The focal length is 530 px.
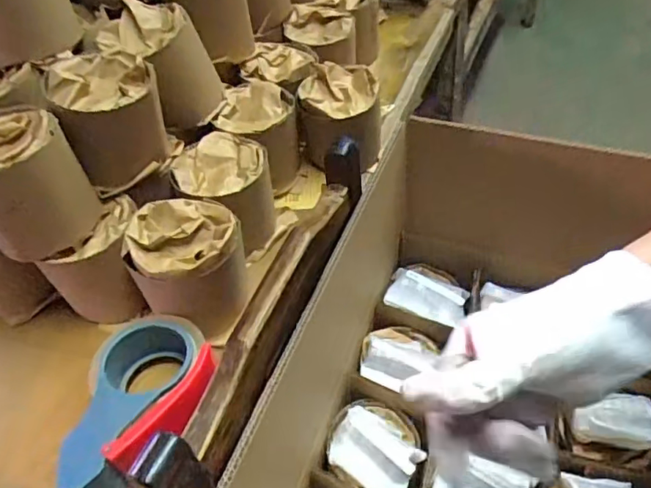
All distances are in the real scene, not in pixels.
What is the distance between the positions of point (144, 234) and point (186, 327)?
9.3 cm

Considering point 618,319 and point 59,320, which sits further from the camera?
point 59,320

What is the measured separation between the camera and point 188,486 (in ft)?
1.089

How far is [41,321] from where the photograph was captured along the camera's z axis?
21.81 inches

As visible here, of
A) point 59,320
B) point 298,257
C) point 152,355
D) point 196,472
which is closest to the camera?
point 196,472

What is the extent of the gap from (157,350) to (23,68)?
0.979 ft

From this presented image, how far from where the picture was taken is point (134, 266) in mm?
464

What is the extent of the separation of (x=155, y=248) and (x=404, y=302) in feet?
1.060

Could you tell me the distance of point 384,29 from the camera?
0.940 metres

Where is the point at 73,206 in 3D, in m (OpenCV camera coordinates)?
(-0.231, -0.035, 0.485)

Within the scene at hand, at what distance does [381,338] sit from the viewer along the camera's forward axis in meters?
0.633

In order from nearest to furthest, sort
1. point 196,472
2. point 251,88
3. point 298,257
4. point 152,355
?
1. point 196,472
2. point 298,257
3. point 152,355
4. point 251,88

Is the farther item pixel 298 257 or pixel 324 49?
pixel 324 49

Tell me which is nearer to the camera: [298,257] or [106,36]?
[298,257]

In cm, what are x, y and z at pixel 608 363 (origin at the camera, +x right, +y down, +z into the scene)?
(14.1, 6.0, 26.4)

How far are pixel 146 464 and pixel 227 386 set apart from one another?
0.077 metres

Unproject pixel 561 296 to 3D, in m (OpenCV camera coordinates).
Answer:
(0.126, 0.028, 0.283)

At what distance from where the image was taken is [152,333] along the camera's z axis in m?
0.479

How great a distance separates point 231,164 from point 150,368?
0.222m

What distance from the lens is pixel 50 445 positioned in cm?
47.1

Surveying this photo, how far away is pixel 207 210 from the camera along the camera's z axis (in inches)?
19.87

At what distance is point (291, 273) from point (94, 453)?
0.199 metres

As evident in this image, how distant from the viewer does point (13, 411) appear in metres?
0.490
